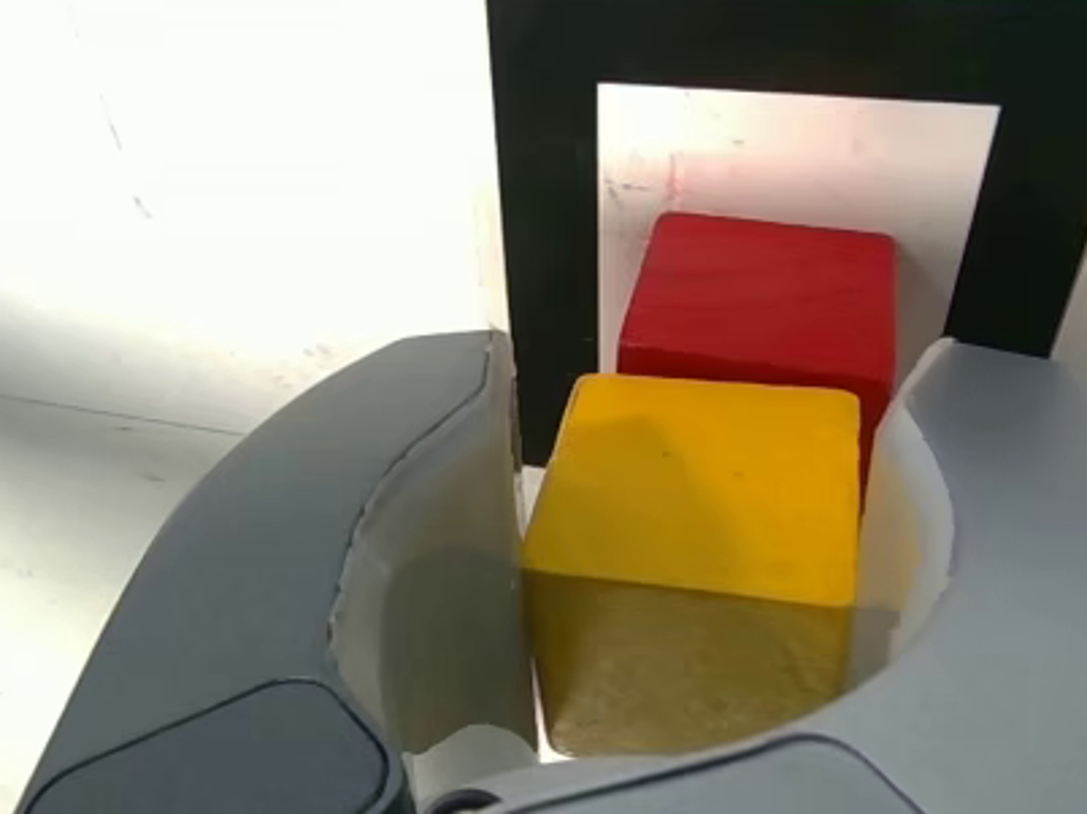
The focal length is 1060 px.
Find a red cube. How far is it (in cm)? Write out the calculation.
Location: (742, 301)
Edges: (638, 278), (893, 360)
Size in the image = sqrt((893 - 638)^2 + (360 - 278)^2) = 268 px
Real size: about 4.1 cm
Depth = focal length * real size / size in the image = 1060 * 4.1 / 268 = 16.2 cm
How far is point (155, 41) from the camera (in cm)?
18.9
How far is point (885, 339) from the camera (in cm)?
15.3
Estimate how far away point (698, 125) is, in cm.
17.1
